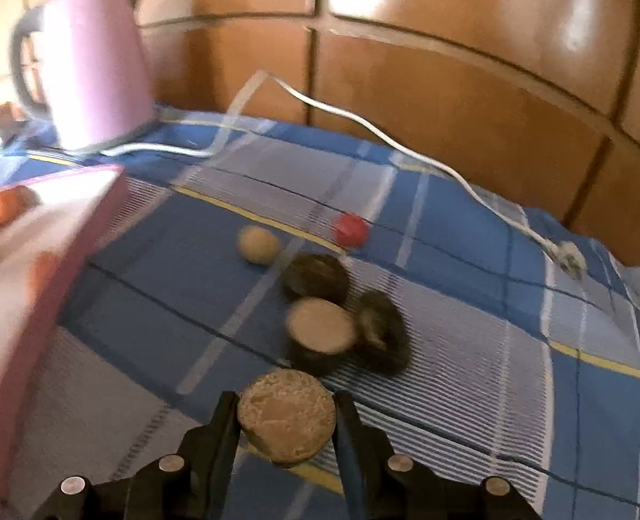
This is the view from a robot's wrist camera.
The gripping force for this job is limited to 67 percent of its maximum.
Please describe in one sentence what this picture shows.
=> A black gripper is positioned around a round, tan, rough-textured piece above a blue plaid cloth, on which lie several dark and tan rounded pieces and a small red ball, with a pink container, a pink vessel with a grey handle, a white cable and brown tiles also in view.
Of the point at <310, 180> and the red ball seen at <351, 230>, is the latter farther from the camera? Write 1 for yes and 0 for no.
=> 0
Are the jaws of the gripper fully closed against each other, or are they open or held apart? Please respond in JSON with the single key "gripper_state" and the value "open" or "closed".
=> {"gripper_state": "open"}
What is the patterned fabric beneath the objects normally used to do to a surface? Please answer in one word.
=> Cover
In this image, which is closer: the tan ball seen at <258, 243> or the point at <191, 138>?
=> the tan ball seen at <258, 243>
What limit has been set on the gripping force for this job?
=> 67 percent of maximum
